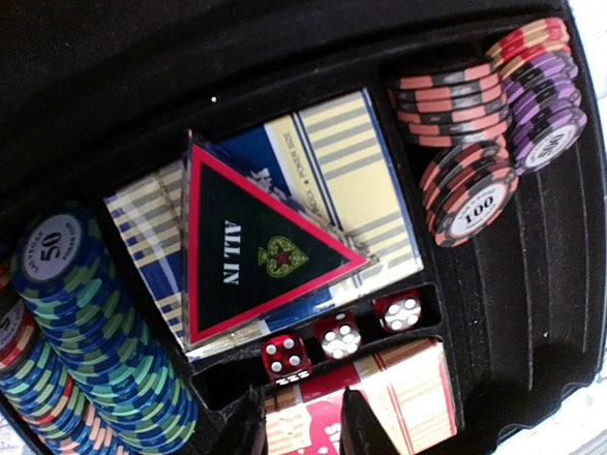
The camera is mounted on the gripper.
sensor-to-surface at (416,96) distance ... 9.6 cm
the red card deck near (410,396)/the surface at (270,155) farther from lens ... The red card deck near (410,396)
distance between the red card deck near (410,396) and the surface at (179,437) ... 9.5 cm
